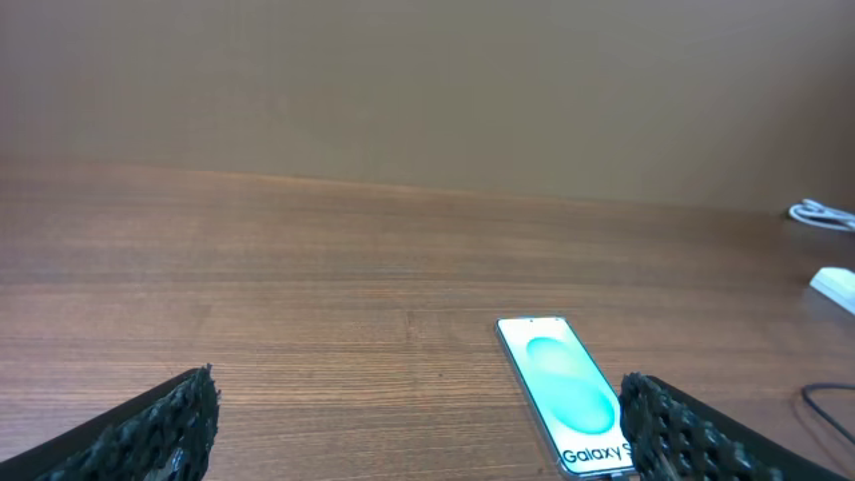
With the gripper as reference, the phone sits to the right.
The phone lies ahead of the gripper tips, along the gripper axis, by 7 inches.
